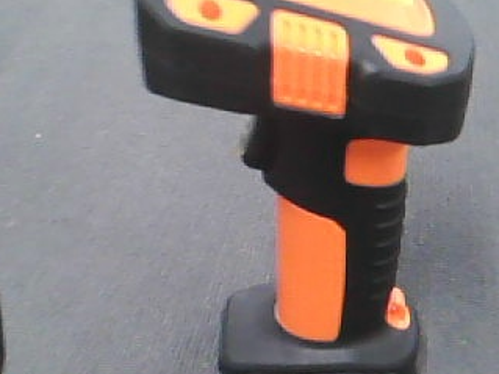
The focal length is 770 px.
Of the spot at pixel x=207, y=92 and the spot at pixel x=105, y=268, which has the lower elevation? Of the spot at pixel x=207, y=92 and the spot at pixel x=105, y=268, the spot at pixel x=105, y=268 is lower.
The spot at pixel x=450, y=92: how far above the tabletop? The spot at pixel x=450, y=92 is 5.7 inches above the tabletop.
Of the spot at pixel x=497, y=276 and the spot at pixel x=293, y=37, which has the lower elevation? Of the spot at pixel x=497, y=276 and the spot at pixel x=293, y=37, the spot at pixel x=497, y=276 is lower.
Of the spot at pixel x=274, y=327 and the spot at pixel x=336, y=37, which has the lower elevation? Of the spot at pixel x=274, y=327 and the spot at pixel x=336, y=37, the spot at pixel x=274, y=327 is lower.
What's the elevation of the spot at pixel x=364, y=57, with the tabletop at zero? Measured up from the tabletop, the spot at pixel x=364, y=57 is at 6.2 inches.
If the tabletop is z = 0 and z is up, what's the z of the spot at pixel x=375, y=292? Measured up from the tabletop, the spot at pixel x=375, y=292 is at 2.0 inches.
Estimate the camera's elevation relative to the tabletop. The lens's height over the tabletop is 10.6 inches.
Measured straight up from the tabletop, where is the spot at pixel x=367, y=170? Relative to the tabletop, the height of the spot at pixel x=367, y=170 is 4.3 inches.
